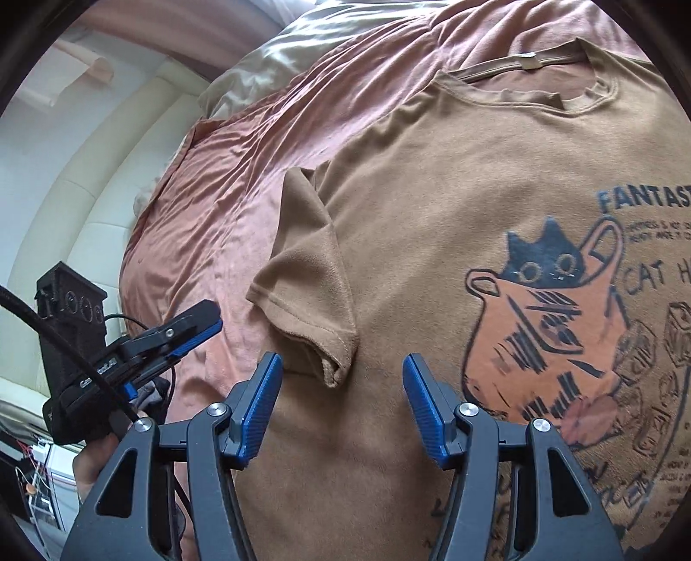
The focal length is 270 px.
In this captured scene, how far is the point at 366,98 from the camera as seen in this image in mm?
276

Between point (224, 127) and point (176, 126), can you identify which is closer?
point (224, 127)

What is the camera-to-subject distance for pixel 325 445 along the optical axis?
14.3cm

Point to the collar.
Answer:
[526, 87]

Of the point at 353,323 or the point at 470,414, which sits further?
the point at 353,323

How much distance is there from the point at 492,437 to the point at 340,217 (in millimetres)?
188

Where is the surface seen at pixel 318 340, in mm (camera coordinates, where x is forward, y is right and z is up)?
(154, -14, -29)

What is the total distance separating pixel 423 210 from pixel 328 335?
0.097 meters

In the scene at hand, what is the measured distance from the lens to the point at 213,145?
584 millimetres

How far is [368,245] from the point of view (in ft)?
0.596

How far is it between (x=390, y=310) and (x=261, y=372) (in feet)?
0.258

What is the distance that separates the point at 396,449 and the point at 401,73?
37.3cm

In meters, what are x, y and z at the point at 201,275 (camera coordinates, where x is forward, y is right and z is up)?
(0.409, -0.235, 0.025)

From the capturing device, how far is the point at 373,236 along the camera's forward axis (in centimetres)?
18.2

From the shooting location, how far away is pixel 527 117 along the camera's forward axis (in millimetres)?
128

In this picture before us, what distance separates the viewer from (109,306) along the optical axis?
1.944 ft

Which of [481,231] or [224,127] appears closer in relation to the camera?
[481,231]

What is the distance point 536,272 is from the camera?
10.4cm
